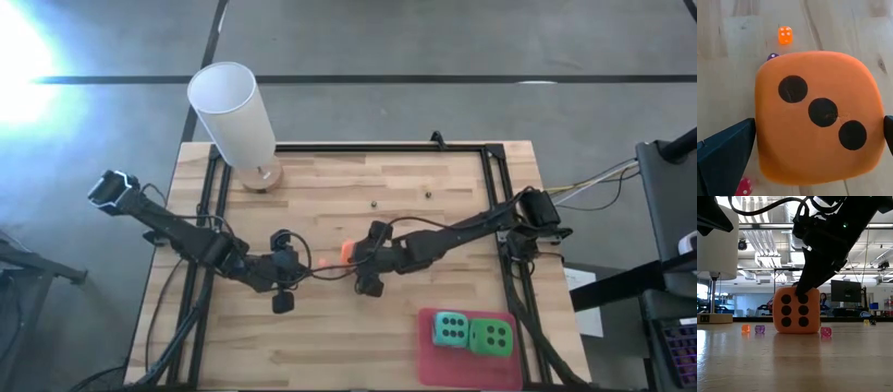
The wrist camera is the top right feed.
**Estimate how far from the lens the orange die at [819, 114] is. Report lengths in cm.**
approx. 10.0 centimetres

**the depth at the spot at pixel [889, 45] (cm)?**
approx. 21.5 centimetres

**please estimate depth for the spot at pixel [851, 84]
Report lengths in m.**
approx. 0.104 metres

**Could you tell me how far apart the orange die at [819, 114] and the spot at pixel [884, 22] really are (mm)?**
approx. 197 millimetres

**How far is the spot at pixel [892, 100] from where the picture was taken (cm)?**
approx. 19.6 centimetres

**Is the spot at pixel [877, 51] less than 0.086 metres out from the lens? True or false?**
false

